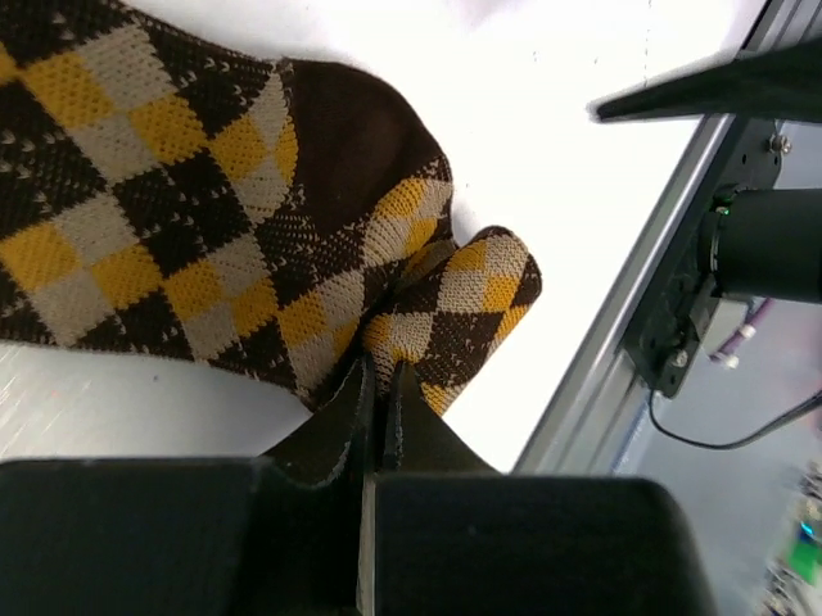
Exercise: find the lateral displacement from the fingertips to the checkered fabric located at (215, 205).
A) right 0.040m
B) left 0.040m
B)
Is the checkered fabric still farther away than 0.03m along the line the tool tip is pointing?
A) Yes
B) No
B)
